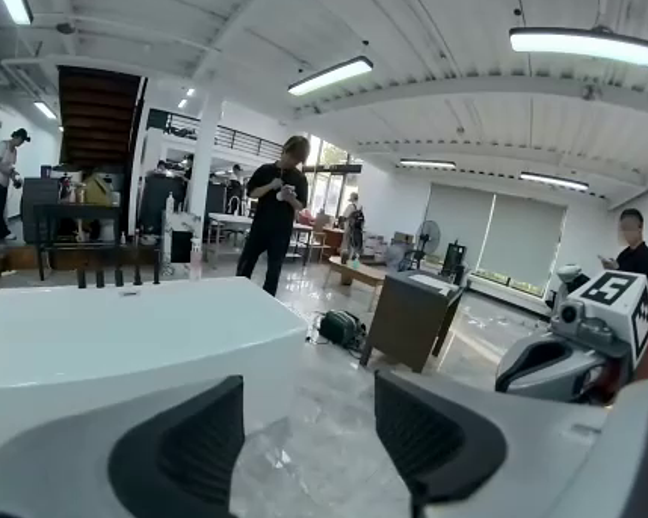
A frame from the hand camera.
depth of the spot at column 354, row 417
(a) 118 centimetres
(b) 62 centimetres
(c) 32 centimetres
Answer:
a
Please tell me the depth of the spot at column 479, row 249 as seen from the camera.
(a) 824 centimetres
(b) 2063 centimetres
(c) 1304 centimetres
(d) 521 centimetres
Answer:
d
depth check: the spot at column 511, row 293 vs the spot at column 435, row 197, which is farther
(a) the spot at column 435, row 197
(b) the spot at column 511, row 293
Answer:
a
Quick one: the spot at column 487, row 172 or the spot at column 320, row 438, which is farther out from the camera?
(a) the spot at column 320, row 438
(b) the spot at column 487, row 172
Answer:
b
